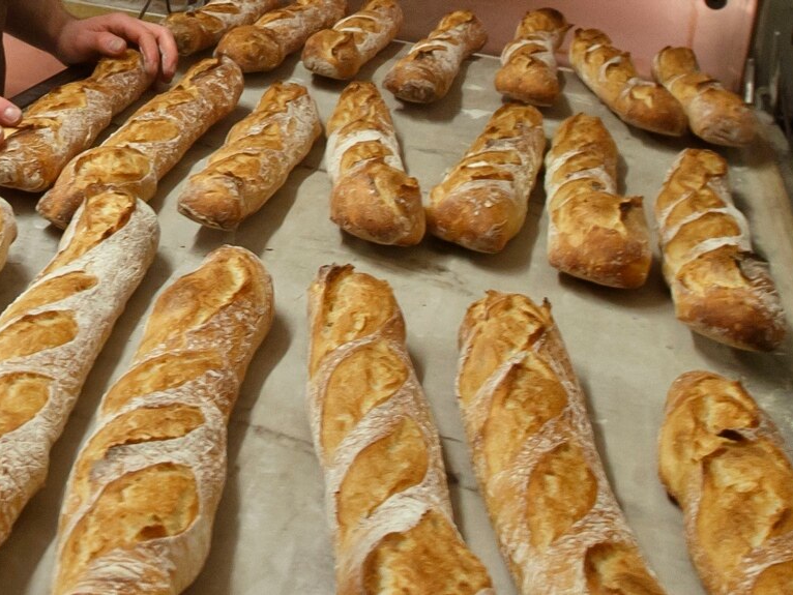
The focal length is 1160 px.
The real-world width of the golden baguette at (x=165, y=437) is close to 3.5 inches.
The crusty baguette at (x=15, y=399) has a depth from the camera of 31.4 inches.
